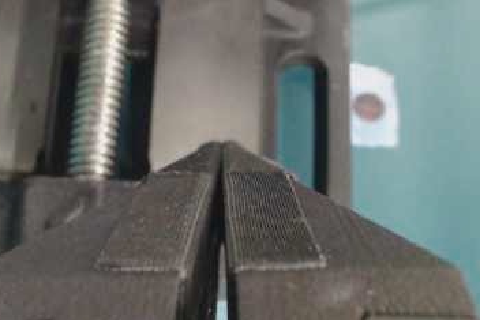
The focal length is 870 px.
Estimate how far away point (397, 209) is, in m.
0.281
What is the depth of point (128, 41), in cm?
27.5
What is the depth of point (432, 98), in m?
0.297
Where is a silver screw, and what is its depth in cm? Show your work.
Position in the image: (97, 94)
Opposite edges: (80, 76), (123, 81)
Apparent span = √((123 − 80)² + (81 − 76)²) = 43 px
Physical span ≈ 1.2 cm
Distance = focal length × physical span ÷ apparent span = 870 × 1.2 ÷ 43 = 24.3 cm
